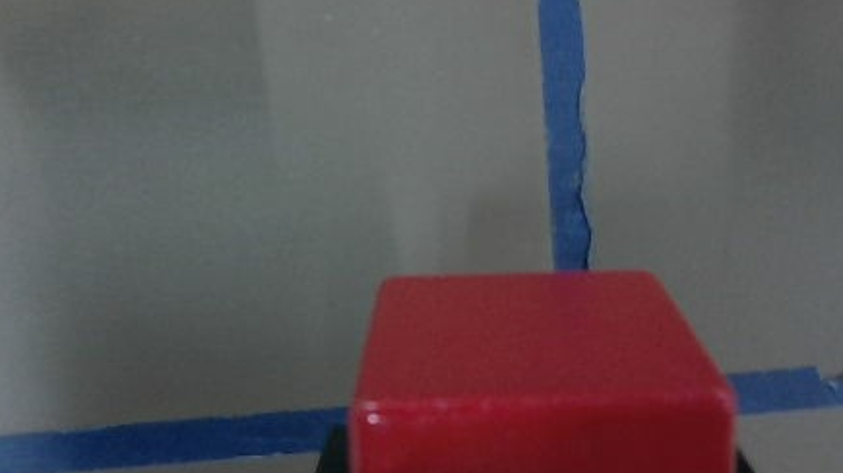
Query: What about the red block near (539, 417), within 2 cm of the jaw tips? Return a boolean.
Result: false
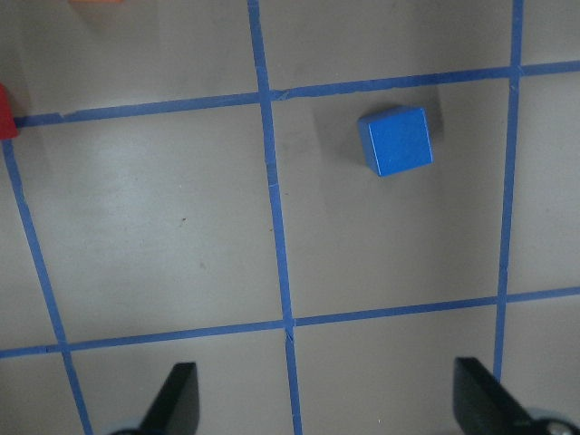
Query: What about the red block near (9, 131), within 86 cm of the jaw tips? Return a boolean.
Result: true
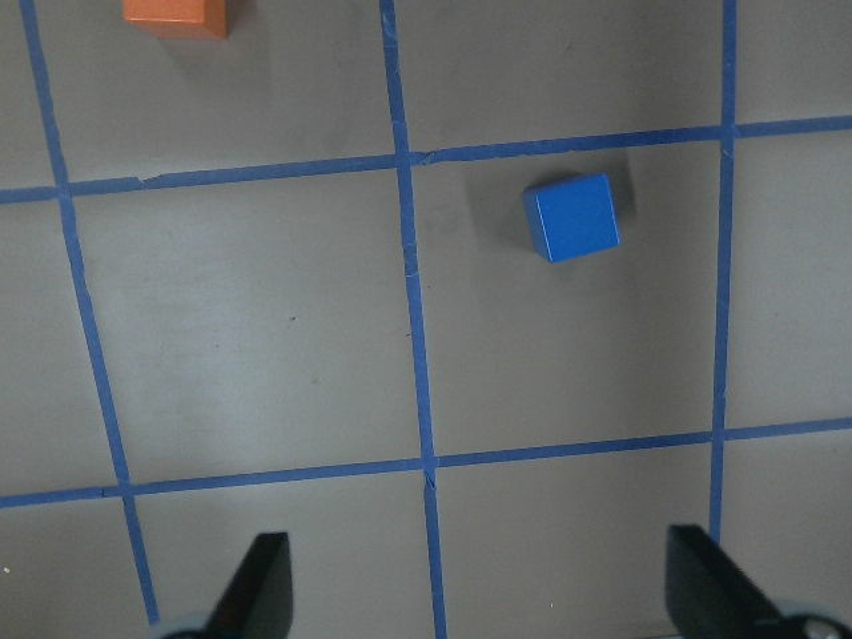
Query: What about the blue block, within 10 cm of the jaw tips? Return a boolean.
Result: false
